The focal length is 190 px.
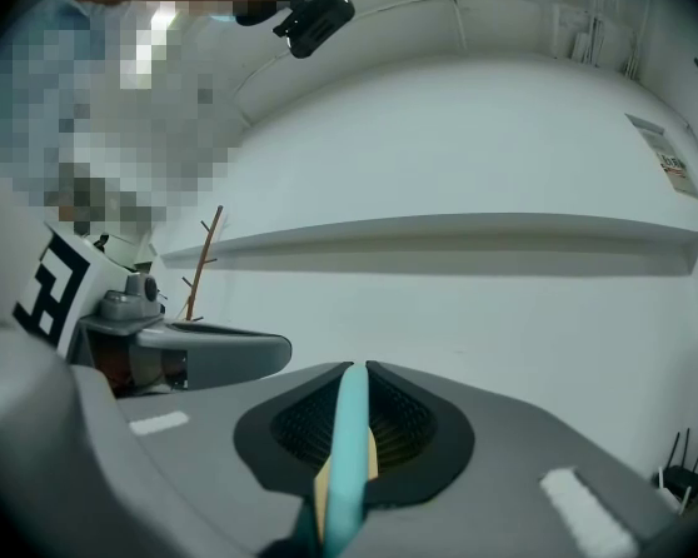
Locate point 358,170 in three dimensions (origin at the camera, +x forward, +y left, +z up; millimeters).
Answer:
(741, -37, 465)

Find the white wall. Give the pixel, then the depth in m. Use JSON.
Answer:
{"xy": [484, 327], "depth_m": 0.517}

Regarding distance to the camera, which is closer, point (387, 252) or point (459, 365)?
point (459, 365)

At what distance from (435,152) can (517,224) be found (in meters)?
0.400

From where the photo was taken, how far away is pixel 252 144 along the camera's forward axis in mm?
1558

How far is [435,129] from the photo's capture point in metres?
0.623

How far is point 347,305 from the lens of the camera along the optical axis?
764 mm

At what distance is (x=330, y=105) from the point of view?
1090 mm

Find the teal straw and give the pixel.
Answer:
[347,454]

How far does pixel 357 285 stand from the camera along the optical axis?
2.526ft

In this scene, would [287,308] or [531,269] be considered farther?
[287,308]

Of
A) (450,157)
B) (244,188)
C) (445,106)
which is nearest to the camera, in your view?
(450,157)

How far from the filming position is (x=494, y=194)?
46.0 cm

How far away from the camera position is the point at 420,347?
1.956 feet

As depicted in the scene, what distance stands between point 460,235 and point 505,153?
355mm

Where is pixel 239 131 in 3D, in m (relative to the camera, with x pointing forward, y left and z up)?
(2.013, 1.550, 2.011)

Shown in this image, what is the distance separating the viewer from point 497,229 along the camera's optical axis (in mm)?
532

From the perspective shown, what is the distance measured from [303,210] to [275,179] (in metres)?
0.440

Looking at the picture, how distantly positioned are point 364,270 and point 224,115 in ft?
9.406
